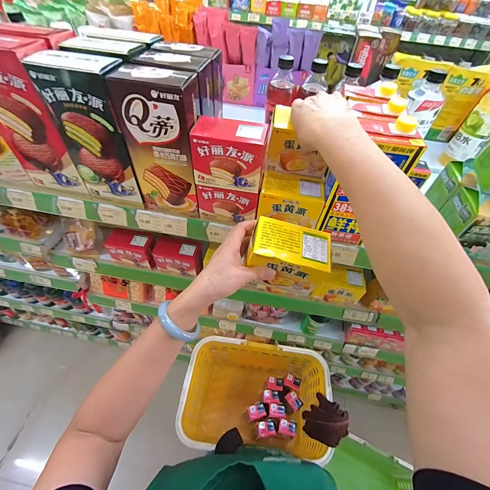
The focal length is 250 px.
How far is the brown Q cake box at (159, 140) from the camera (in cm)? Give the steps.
Opposite edges: (153, 66), (153, 210)
Real span ≈ 23.4 cm
Span in the image = 210 − 66 = 144 px
Distance = focal length × real span ÷ span in the image = 250 × 23.4 ÷ 144 = 40.6 cm
